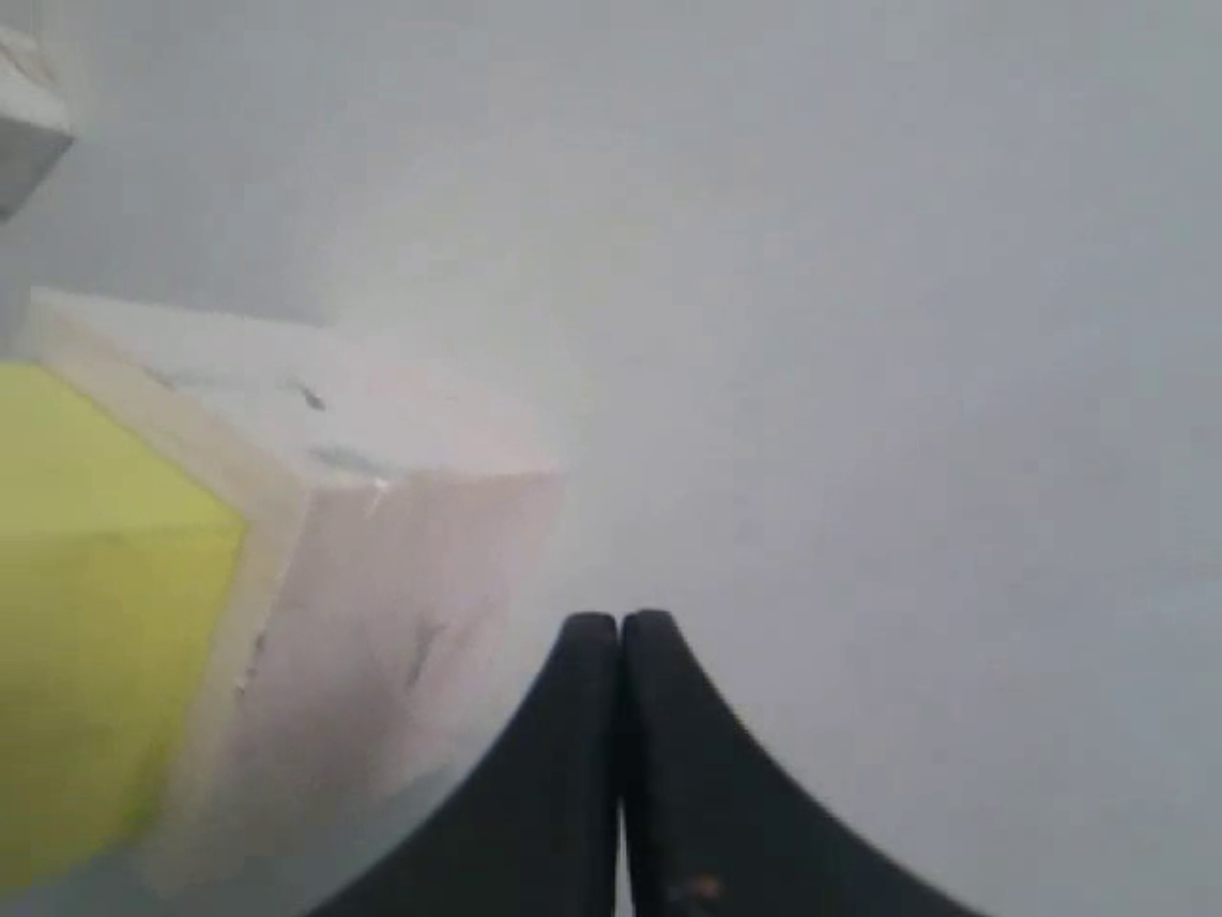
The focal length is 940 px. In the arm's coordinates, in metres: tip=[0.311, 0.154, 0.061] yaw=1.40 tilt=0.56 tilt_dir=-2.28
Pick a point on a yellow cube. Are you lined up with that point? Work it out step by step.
Yellow cube: at (121, 549)
Spot straight below the gripper: (793, 564)
Gap right in the picture ≈ -0.071 m
Gap up in the picture ≈ 0.012 m
Picture right, in the arm's axes = (cos(yaw), sin(yaw)) = (cos(1.40), sin(1.40)) = (0.170, 0.985)
Picture up, in the arm's axes = (-sin(yaw), cos(yaw)) = (-0.985, 0.170)
Move = gap right * picture right + gap up * picture up = -0.071 * (0.170, 0.985) + 0.012 * (-0.985, 0.170) = (-0.024, -0.068) m
New position = tip + move = (0.311, 0.154) + (-0.024, -0.068) = (0.287, 0.086) m
Length of the move = sqrt((-0.024)^2 + (-0.068)^2) = 0.072 m
Lined up (within 0.02 m)? 0.072 >= 0.02, so no
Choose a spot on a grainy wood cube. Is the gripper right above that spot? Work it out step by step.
Grainy wood cube: at (396, 495)
Spot straight below the gripper: (793, 564)
Gap right in the picture ≈ -0.055 m
Gap up in the picture ≈ 0.016 m
Picture right, in the arm's axes = (cos(yaw), sin(yaw)) = (cos(1.40), sin(1.40)) = (0.170, 0.985)
Picture up, in the arm's axes = (-sin(yaw), cos(yaw)) = (-0.985, 0.170)
Move = gap right * picture right + gap up * picture up = -0.055 * (0.170, 0.985) + 0.016 * (-0.985, 0.170) = (-0.025, -0.051) m
New position = tip + move = (0.311, 0.154) + (-0.025, -0.051) = (0.286, 0.103) m
Length of the move = sqrt((-0.025)^2 + (-0.051)^2) = 0.057 m
Lined up (within 0.02 m)? 0.057 >= 0.02, so no
